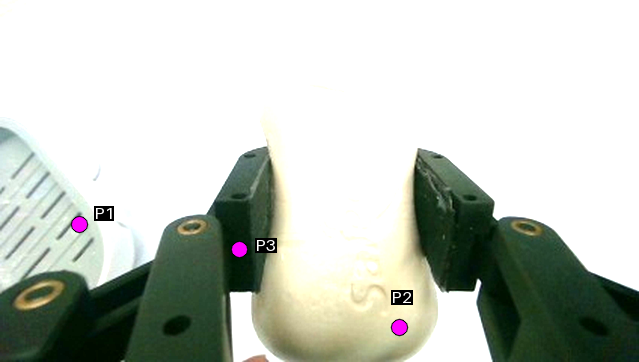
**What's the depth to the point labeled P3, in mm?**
77 mm

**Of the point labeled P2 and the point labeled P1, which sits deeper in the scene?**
The point labeled P1

